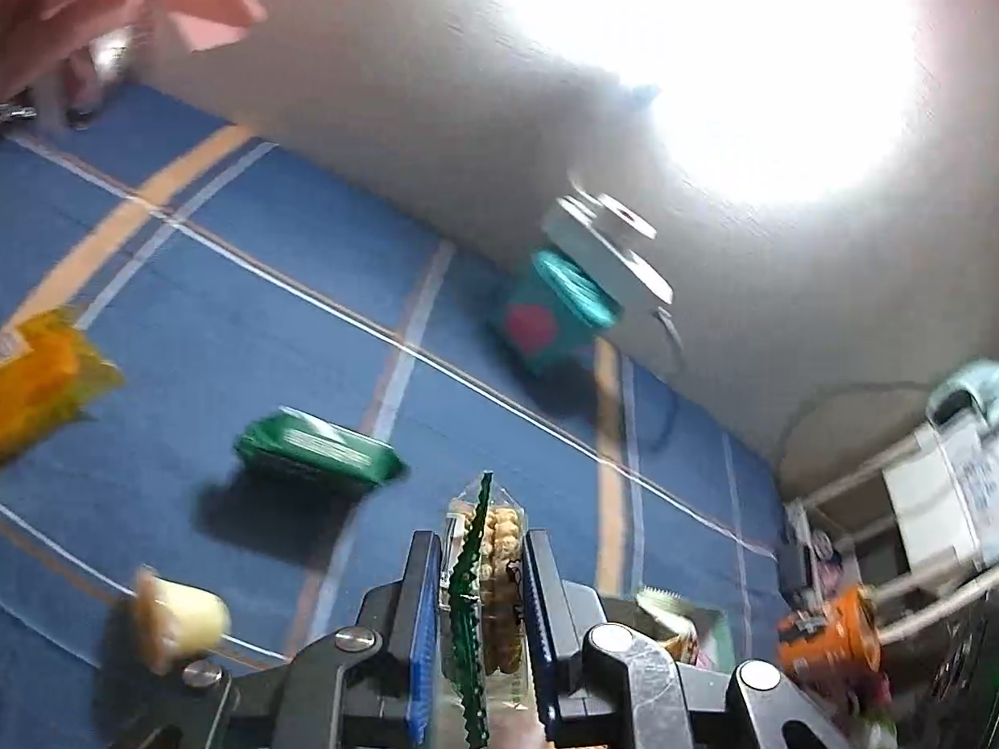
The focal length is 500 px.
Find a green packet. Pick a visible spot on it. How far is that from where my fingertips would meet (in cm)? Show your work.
Where the fingertips would meet: pixel (473, 548), depth ≈ 13.1 cm
Green packet: pixel (286, 441), depth ≈ 22.9 cm
Forward = object depth − fingertip depth = 22.9 − 13.1 = 9.8 cm
Right of the fingertips ≈ -9.1 cm
Down from the fingertips ≈ -2.4 cm
Straight-line distance = √(forward² + right² + down²) = √(9.8² + (-9.1)² + (-2.4)²) = 13.6 cm
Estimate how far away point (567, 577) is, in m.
0.340
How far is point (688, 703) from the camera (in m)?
0.065
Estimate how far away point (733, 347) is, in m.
0.516
